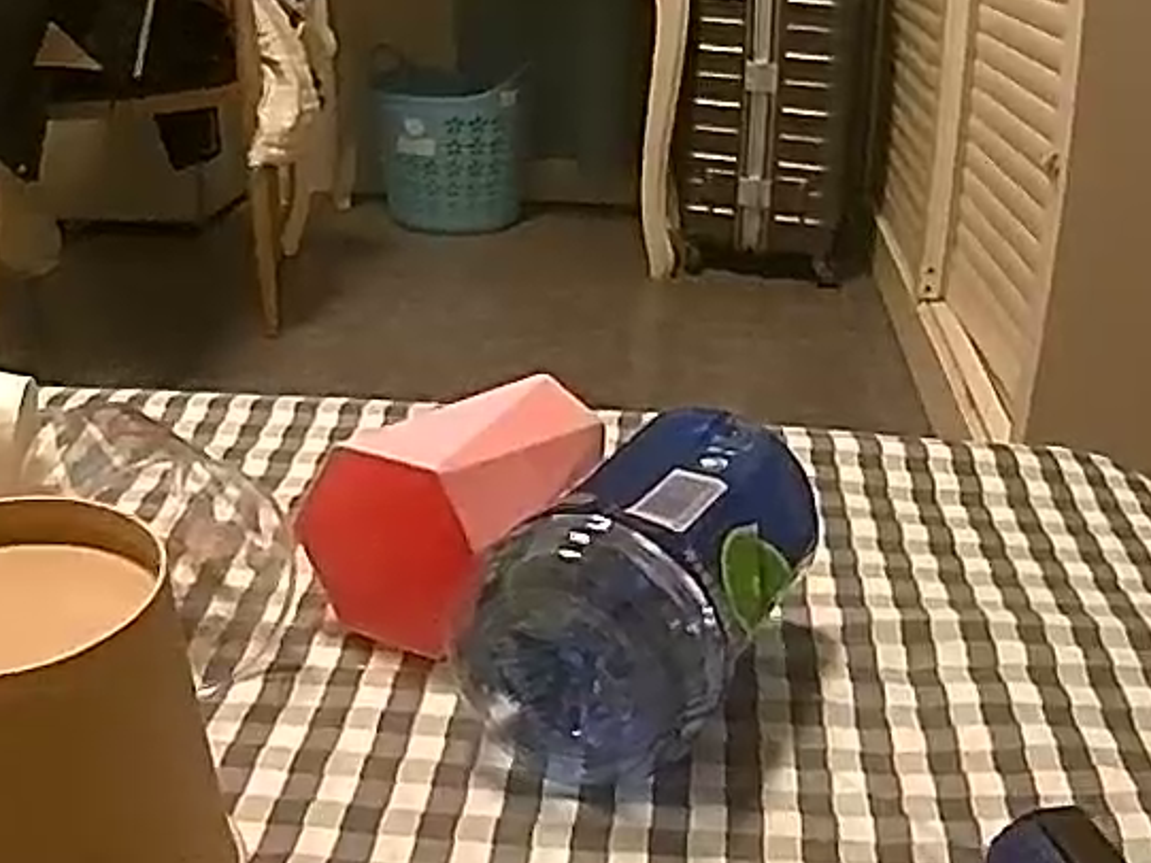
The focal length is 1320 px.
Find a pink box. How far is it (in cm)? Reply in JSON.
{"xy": [398, 519], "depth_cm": 36.0}
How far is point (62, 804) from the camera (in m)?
0.232
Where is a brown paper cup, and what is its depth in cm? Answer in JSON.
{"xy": [43, 787], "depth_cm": 23.0}
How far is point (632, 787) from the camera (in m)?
0.316
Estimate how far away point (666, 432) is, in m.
0.360
